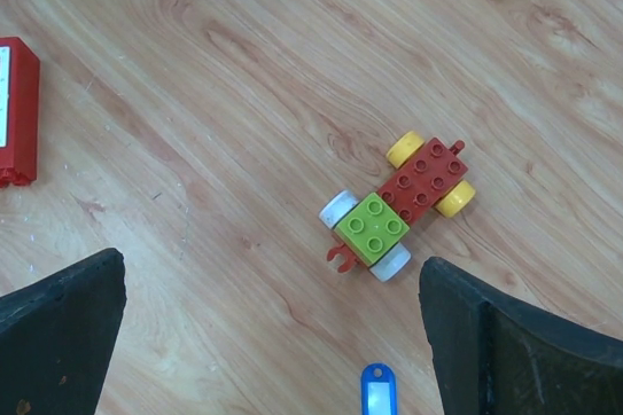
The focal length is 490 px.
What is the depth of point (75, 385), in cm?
11.3
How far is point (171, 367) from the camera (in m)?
0.321
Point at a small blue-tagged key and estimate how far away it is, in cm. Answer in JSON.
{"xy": [379, 388], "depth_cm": 31.7}
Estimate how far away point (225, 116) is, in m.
0.362
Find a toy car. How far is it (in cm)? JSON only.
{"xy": [368, 221], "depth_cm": 29.9}
